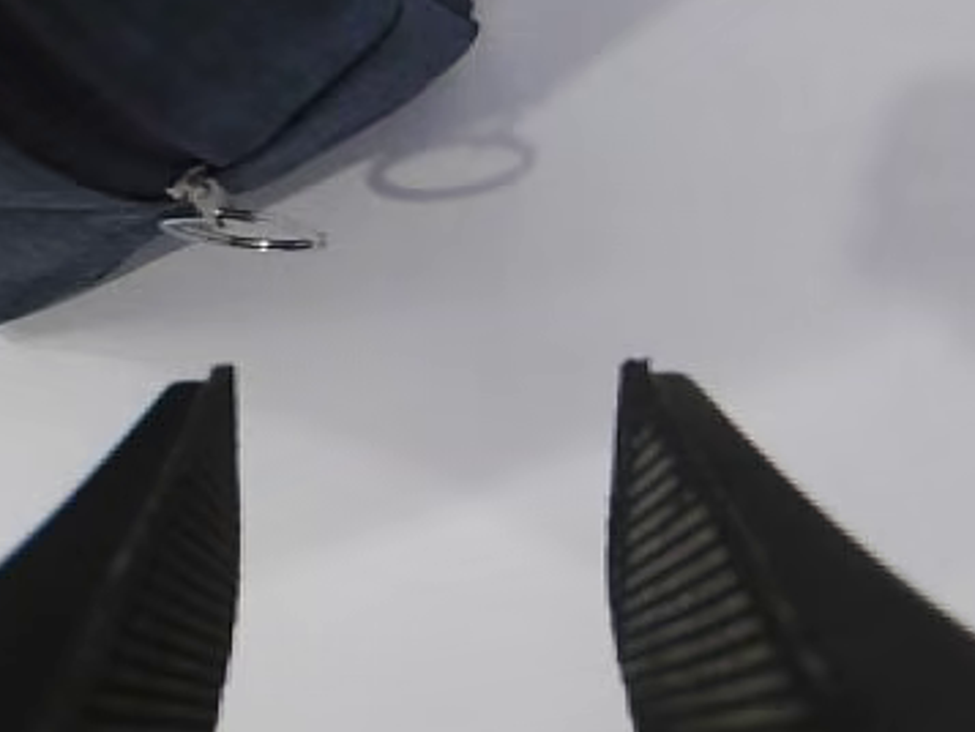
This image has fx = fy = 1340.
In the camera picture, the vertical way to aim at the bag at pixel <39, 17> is up.
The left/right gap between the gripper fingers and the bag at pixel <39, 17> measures 1.8 inches to the left.
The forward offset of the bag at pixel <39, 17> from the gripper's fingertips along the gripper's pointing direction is 2.2 inches.
